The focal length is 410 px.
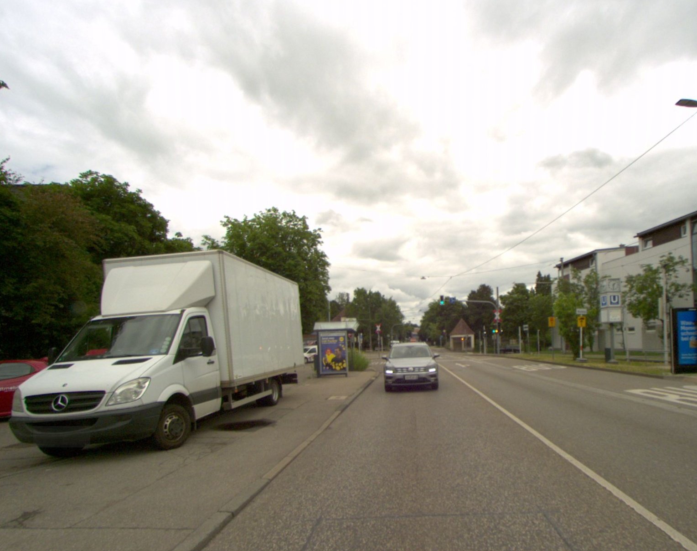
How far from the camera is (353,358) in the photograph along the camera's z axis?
24.4 m

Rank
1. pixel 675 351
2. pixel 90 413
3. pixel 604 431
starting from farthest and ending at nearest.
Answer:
pixel 675 351 > pixel 604 431 > pixel 90 413

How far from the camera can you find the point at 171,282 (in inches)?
318

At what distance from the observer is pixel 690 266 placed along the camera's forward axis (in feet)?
97.8

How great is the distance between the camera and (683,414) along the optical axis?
7.79 meters

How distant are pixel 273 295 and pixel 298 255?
35.7m

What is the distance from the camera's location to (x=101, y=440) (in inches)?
221

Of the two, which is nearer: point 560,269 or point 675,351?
point 675,351

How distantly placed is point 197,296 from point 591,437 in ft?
24.0

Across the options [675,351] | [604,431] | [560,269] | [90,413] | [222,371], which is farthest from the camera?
[560,269]

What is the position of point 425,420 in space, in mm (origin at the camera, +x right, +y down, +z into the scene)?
(1680, 3161, 8606)

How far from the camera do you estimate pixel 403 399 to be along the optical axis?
40.1 feet

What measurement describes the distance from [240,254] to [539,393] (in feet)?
132

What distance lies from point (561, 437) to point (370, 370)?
19923 millimetres

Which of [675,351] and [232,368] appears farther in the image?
[675,351]

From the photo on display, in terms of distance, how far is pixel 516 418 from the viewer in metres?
8.10

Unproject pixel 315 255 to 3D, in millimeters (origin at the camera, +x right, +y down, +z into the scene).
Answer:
(-3588, -2068, 50659)

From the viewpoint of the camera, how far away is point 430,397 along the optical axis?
12.4 meters

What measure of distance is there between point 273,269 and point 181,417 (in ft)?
129

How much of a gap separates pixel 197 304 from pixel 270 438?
273 cm

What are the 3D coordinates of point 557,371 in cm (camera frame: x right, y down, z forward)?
(1090, 488, 1989)

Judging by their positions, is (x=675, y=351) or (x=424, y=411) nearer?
(x=424, y=411)

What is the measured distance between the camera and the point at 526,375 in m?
19.4
